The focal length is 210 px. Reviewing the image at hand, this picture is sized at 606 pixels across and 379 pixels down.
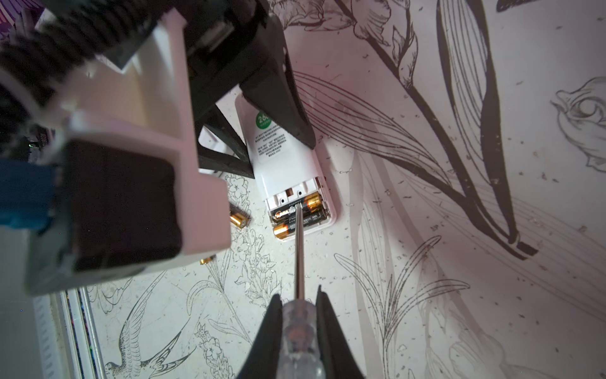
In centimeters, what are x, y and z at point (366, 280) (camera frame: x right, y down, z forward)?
(5.0, 6.5, 15.5)

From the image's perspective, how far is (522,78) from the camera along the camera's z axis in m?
0.130

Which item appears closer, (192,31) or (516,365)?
(192,31)

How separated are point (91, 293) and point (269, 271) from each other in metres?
0.274

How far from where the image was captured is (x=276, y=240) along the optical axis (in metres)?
0.185

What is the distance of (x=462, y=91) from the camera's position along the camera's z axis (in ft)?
0.463

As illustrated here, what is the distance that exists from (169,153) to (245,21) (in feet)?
0.199

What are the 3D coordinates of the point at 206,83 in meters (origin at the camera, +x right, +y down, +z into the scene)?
(-0.042, -0.044, 0.100)

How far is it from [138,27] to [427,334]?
207 mm

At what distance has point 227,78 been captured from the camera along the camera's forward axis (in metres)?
0.099

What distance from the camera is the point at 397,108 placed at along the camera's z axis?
0.509 ft

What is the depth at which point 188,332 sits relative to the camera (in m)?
0.214

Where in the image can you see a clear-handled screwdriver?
(299, 331)

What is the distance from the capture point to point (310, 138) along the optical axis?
0.156m

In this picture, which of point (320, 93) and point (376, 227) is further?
point (320, 93)

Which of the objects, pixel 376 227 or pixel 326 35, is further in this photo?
pixel 326 35

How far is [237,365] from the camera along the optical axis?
19.1 cm

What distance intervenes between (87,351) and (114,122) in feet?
1.255
